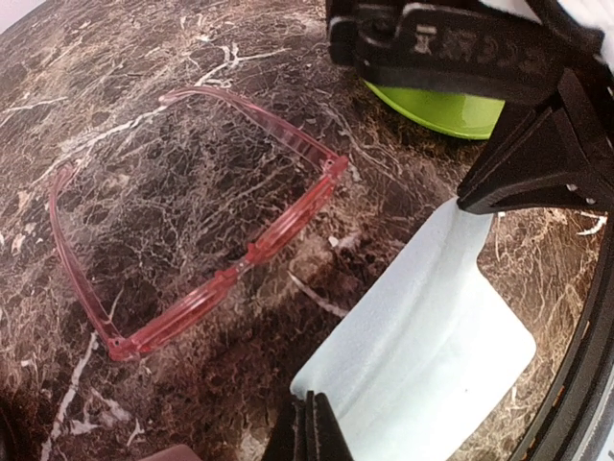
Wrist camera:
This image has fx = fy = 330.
Quick one: the point at 216,341 or the point at 76,171, which is farther out from the camera?
the point at 76,171
Quick one: the point at 399,389 or the point at 386,169, which is farther out from the camera?
the point at 386,169
Quick one: the point at 247,59 or the light blue cloth at pixel 432,356, which is farther out from the camera?
the point at 247,59
